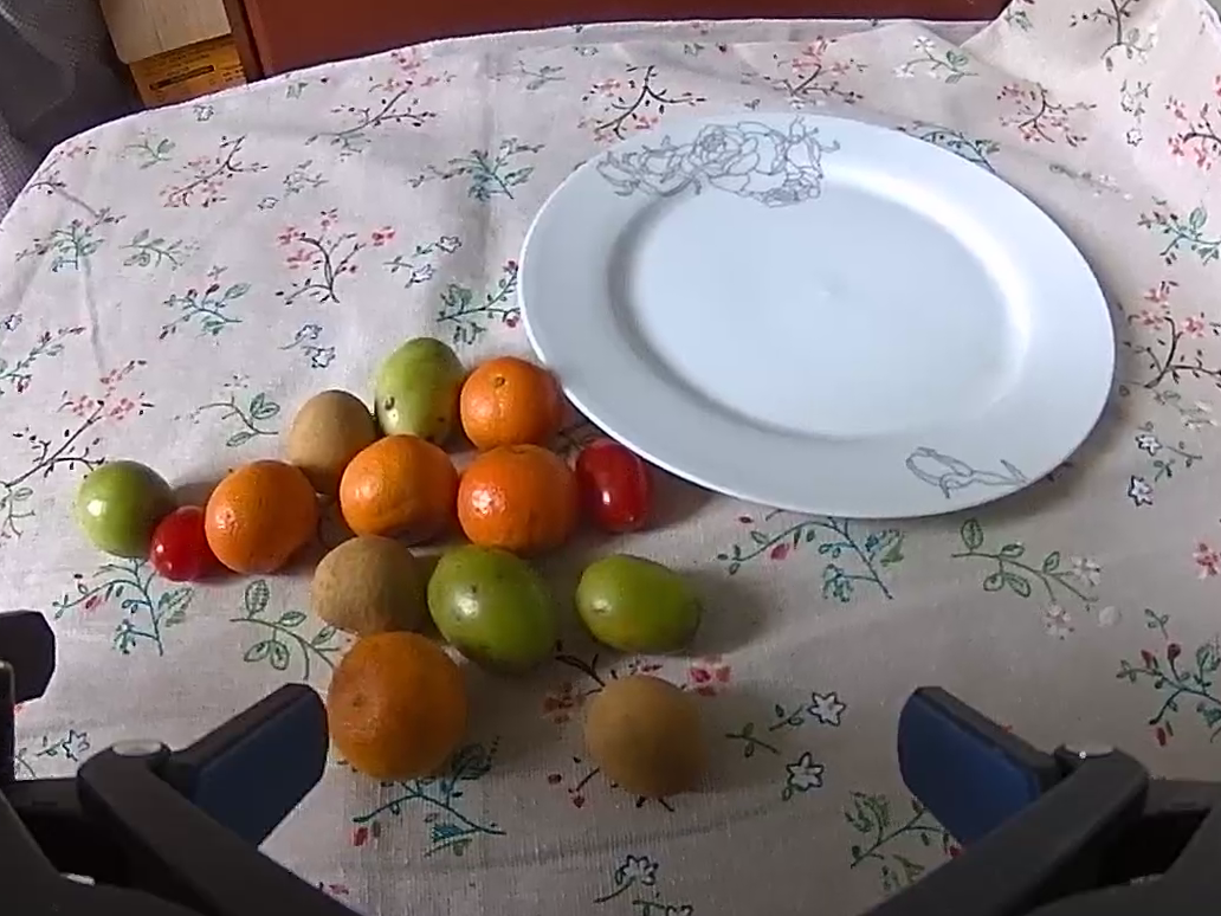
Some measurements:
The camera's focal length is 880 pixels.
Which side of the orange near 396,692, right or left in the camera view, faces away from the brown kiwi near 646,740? Left
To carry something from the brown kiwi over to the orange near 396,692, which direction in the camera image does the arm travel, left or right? Left
